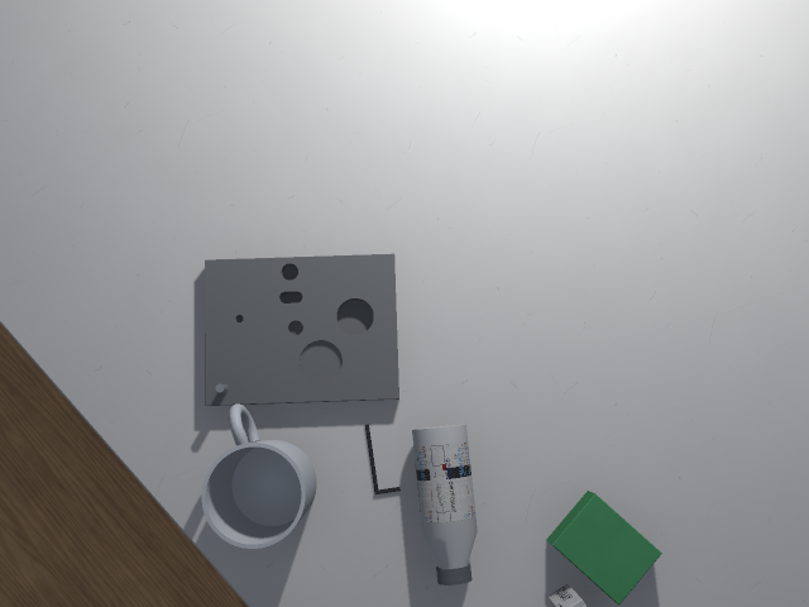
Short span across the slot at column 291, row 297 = 0.4 inches
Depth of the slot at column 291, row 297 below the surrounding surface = 0.5 inches
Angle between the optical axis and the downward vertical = 8 degrees
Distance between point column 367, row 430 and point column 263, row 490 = 4.2 inches
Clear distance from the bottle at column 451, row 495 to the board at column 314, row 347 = 1.2 inches
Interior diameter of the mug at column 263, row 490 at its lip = 3.0 inches
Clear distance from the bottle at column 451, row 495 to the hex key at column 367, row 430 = 0.8 inches
